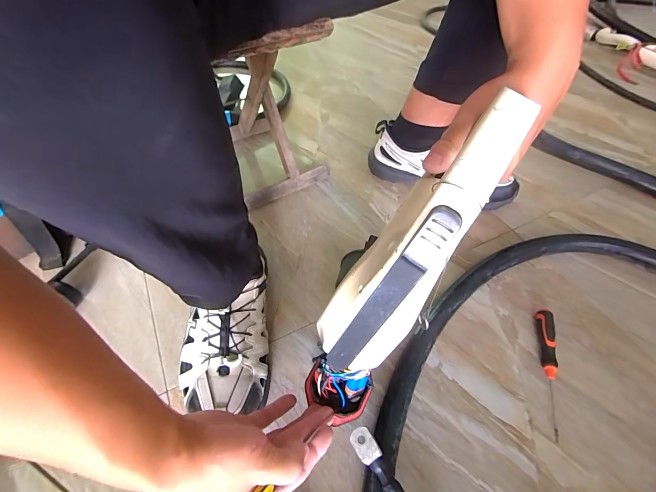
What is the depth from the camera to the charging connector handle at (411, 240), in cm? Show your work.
Edges: (504, 90), (317, 405)
Real span across the line of sight ≈ 30.3 cm
Apparent span = √((504 - 317)² + (405 - 90)²) = 366 px
Focal length ≈ 330 px
Distance = focal length · real span / apparent span = 330 · 30.3 / 366 = 27.3 cm
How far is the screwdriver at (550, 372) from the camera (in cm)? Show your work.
Edges: (540, 309), (558, 442)
Real span across the line of sight ≈ 17.4 cm
Apparent span = √((558 - 540)² + (442 - 309)²) = 134 px
Distance = focal length · real span / apparent span = 330 · 17.4 / 134 = 42.9 cm
